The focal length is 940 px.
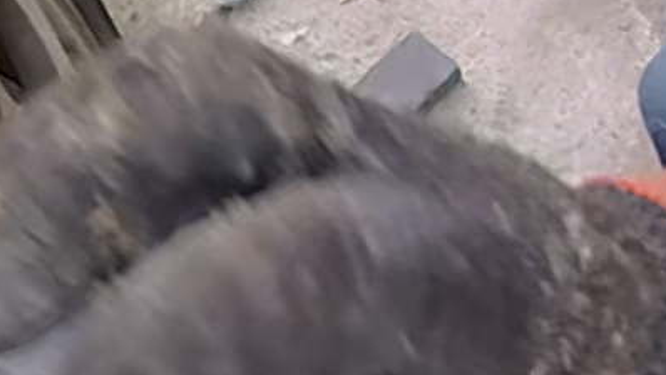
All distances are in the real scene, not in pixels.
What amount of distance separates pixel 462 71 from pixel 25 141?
892 mm

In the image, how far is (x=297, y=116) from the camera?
5.72 inches

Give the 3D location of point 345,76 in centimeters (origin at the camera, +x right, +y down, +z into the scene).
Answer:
(1.4, -12.3, 103.3)

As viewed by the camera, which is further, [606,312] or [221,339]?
[606,312]

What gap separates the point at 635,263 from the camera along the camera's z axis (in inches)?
6.80

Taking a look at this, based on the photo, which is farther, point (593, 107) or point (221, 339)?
point (593, 107)

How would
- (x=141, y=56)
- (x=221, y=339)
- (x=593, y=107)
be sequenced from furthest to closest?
1. (x=593, y=107)
2. (x=141, y=56)
3. (x=221, y=339)

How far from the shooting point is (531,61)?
3.291 feet

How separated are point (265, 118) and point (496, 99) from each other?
0.868 meters

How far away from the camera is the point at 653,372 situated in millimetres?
163

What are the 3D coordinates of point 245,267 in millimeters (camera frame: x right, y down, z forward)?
(-10, 9, 111)

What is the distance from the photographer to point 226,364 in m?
0.108

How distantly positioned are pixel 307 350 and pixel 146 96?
48 millimetres

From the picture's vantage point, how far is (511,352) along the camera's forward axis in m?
0.145

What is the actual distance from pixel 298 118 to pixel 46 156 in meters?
0.037

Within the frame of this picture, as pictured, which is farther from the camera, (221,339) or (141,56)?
(141,56)

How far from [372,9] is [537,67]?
0.647ft

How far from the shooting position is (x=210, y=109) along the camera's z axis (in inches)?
5.50

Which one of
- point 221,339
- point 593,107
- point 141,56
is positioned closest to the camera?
point 221,339

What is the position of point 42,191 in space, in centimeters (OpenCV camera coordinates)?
(-4.0, 0.0, 13.4)

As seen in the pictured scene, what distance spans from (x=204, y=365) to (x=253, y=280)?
0.011 meters

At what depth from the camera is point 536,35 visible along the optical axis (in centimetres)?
101.3

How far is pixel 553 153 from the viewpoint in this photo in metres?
0.958
